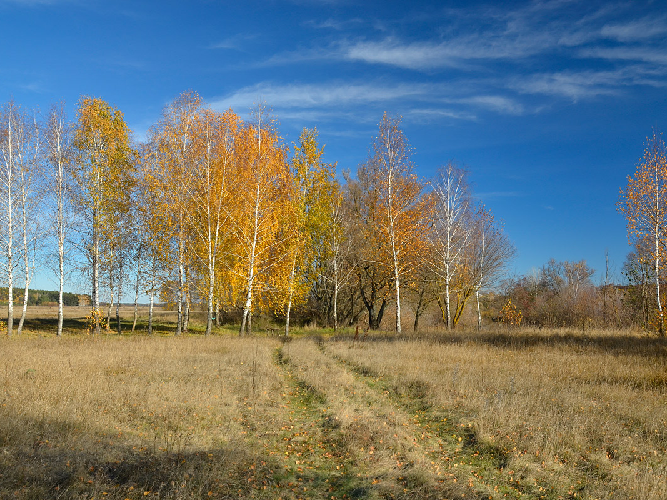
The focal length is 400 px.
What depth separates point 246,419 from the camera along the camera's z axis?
729cm

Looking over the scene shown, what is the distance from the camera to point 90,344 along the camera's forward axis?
14.7 metres

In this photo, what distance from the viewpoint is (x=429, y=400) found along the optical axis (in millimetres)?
8159

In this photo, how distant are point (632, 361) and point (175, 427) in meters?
11.7

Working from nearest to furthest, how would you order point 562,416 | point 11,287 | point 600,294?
point 562,416
point 11,287
point 600,294

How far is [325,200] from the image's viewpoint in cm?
2470

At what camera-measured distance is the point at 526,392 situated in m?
8.11

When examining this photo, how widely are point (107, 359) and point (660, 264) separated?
72.1 ft

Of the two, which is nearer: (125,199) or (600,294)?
(125,199)

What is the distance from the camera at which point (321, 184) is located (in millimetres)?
24785

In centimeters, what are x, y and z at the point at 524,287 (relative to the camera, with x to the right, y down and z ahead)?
(2439, 484, 4991)

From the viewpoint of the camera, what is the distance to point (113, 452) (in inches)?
200

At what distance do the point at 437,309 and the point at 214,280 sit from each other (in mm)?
24548

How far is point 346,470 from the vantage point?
5333 mm

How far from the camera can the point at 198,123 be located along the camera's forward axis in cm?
2069

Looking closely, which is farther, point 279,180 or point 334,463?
point 279,180

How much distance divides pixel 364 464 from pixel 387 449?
61cm

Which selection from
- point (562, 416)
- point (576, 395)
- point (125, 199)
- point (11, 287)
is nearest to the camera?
point (562, 416)

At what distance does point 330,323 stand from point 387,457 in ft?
80.8

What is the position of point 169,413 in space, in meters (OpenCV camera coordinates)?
(-2.83, 2.84, 7.03)

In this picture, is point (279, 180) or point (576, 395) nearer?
point (576, 395)

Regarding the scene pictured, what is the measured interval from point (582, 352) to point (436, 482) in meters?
10.3

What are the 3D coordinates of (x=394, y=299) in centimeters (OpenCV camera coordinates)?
(416, 335, 2701)
